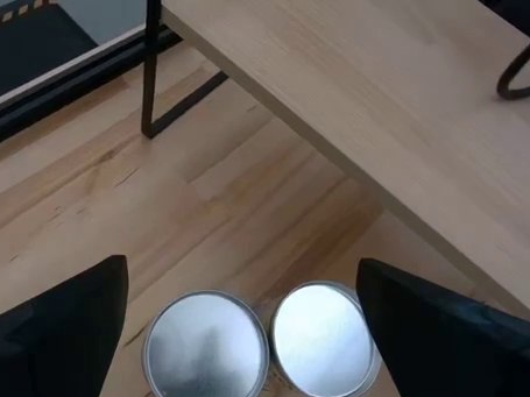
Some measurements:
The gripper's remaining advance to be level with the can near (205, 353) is 7.0cm.
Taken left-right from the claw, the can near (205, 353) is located 1.6cm to the left.
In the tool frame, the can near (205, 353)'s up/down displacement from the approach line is 8.7cm down.
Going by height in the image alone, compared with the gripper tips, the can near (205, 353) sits lower.
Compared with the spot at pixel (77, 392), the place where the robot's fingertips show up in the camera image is higher.
